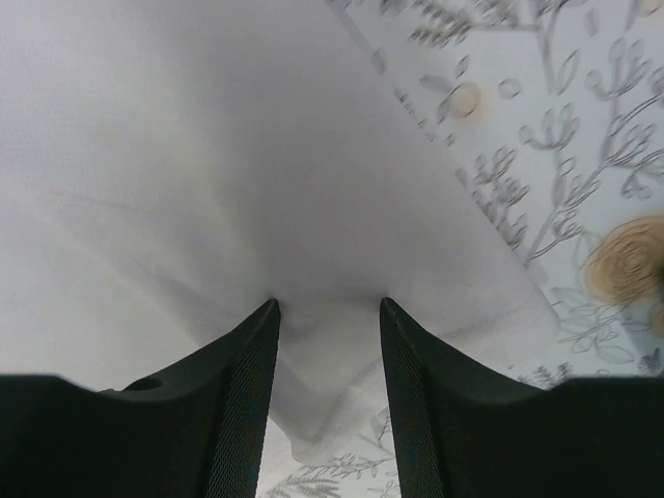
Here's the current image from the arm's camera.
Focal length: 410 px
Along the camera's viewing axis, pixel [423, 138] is 4.9 inches out.
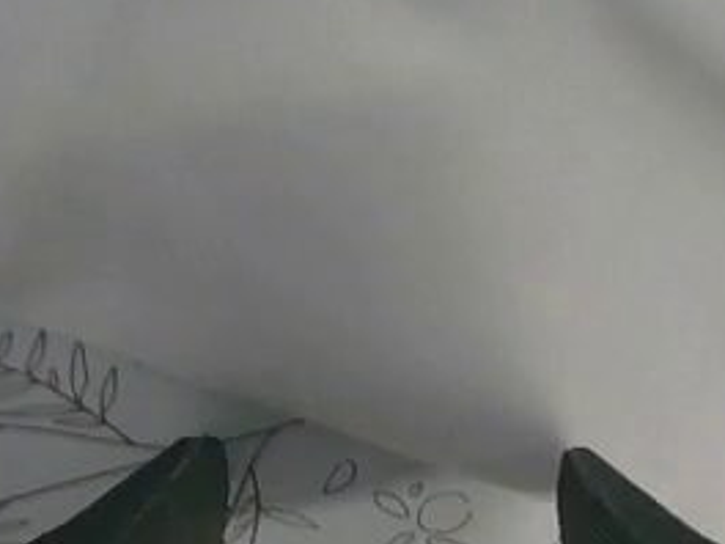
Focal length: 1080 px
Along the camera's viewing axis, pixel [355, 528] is 6.3 inches out.
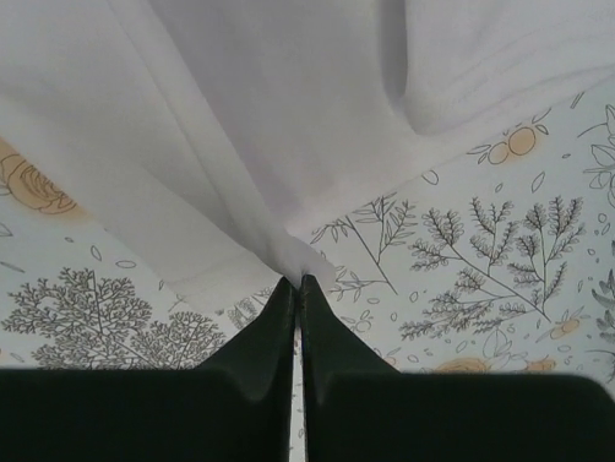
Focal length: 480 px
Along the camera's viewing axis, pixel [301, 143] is 6.8 inches out.
